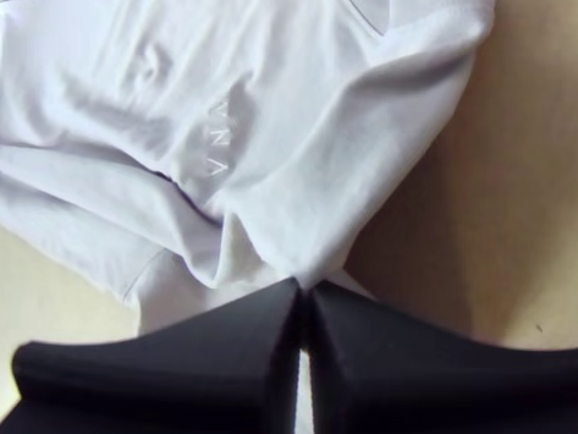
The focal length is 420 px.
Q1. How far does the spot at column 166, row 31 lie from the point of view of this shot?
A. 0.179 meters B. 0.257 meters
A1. B. 0.257 meters

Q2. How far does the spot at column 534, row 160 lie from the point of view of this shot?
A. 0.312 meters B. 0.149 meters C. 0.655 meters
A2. B. 0.149 meters

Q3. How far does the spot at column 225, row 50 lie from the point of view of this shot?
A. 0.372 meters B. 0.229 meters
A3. B. 0.229 meters

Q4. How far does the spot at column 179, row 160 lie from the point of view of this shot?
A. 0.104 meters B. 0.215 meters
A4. B. 0.215 meters

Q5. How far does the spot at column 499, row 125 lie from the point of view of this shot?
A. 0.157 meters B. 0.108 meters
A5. A. 0.157 meters

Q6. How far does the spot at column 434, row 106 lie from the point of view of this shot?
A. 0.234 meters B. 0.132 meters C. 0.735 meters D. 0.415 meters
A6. B. 0.132 meters

